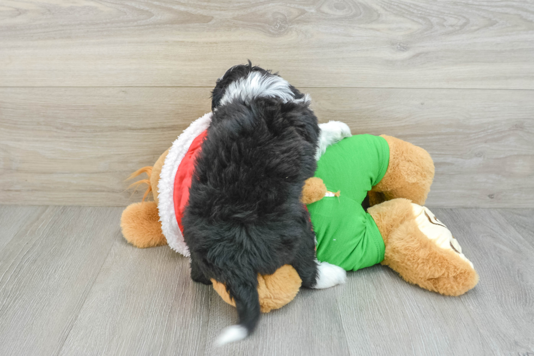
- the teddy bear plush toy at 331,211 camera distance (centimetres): 58.6
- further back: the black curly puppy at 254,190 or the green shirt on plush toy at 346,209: green shirt on plush toy
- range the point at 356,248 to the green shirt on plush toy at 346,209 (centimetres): 5.6
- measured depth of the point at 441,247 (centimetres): 58.5
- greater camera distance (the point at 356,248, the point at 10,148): point at 10,148
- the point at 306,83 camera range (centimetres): 69.8
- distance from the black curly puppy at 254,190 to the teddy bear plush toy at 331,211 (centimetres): 13.5
